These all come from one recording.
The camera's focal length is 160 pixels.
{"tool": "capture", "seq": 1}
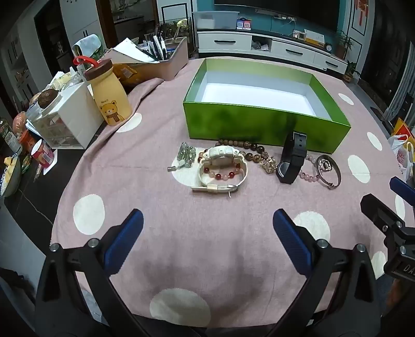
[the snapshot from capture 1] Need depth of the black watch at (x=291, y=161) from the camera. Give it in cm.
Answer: 18.1 centimetres
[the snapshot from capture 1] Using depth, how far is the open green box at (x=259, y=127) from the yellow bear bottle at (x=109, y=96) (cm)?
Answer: 28.7 centimetres
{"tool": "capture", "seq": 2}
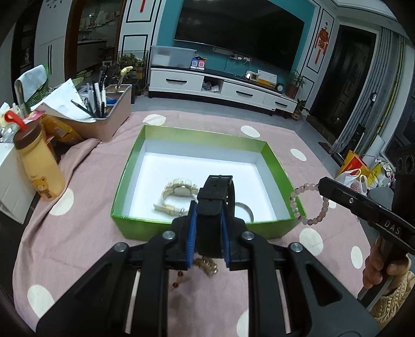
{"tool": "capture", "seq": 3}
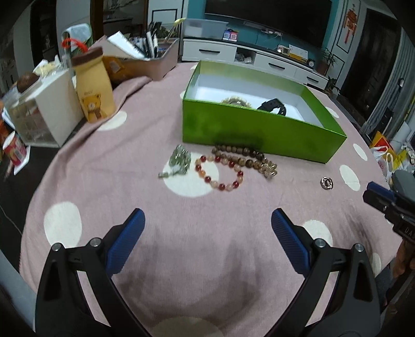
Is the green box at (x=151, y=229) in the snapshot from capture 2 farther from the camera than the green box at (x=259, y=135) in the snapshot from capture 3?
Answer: No
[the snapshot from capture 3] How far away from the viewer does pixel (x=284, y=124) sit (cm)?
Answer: 19.5 centimetres
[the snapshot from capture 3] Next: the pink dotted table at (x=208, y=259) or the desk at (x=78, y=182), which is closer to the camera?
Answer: The pink dotted table
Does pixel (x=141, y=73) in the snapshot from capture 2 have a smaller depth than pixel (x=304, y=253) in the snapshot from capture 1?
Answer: No
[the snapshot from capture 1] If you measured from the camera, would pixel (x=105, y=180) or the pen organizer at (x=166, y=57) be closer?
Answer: Pixel (x=105, y=180)
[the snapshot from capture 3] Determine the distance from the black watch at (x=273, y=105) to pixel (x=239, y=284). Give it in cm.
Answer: 25.0 centimetres
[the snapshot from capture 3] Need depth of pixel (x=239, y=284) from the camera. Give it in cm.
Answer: 12.5 centimetres
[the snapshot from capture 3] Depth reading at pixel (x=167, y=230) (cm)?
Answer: 15.4 centimetres
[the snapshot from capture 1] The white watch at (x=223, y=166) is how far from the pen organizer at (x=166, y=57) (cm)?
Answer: 37.5 centimetres
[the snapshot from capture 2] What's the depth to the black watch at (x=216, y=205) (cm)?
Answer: 10.8 centimetres
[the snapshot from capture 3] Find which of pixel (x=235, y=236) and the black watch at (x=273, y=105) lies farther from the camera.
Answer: The black watch at (x=273, y=105)
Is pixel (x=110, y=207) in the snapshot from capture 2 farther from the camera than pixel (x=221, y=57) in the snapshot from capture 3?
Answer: No
